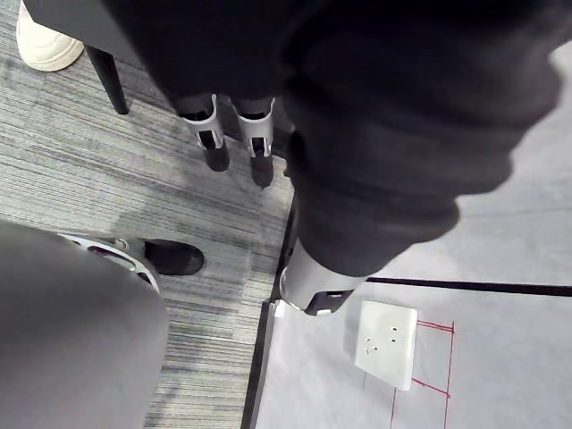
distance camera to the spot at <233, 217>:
660 mm
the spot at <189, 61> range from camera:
69 mm
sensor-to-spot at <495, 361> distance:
220 mm
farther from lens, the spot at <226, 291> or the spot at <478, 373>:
the spot at <226, 291>
